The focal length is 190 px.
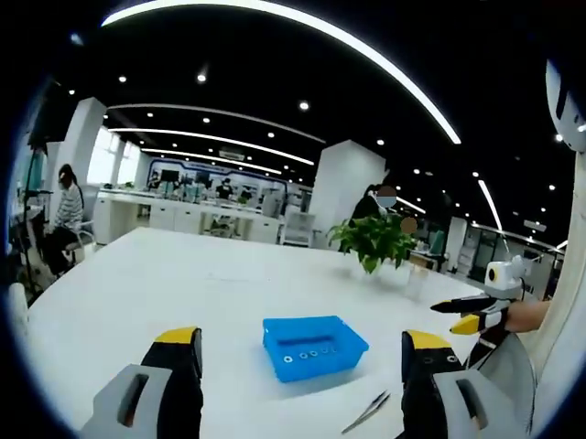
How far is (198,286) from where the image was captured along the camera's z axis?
465mm

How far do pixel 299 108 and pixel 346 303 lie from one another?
3.230 metres

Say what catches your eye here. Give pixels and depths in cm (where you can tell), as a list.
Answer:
- blue container [313, 346]: 34.4 cm
- potted plant [376, 240]: 72.7 cm
- tweezers [367, 412]
- tabletop [138, 292]

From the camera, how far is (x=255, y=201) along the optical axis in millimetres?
5166

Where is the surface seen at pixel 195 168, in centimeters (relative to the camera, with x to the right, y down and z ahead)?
(-314.8, -202.8, 469.0)

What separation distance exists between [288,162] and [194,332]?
544.4 centimetres

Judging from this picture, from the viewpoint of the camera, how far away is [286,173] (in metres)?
5.267

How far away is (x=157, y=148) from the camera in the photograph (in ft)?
13.918

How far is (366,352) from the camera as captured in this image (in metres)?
0.347

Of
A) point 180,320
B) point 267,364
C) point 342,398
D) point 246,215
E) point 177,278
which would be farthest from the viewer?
point 246,215

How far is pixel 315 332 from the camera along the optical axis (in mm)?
371

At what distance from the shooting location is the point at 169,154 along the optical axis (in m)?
4.420

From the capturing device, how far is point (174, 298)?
14.52 inches

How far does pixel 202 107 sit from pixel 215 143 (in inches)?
75.02

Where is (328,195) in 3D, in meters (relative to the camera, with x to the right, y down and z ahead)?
(0.458, -0.822, 3.581)

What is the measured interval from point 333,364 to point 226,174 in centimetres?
553.6

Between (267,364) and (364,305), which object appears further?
(364,305)

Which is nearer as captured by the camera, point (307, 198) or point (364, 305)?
point (364, 305)
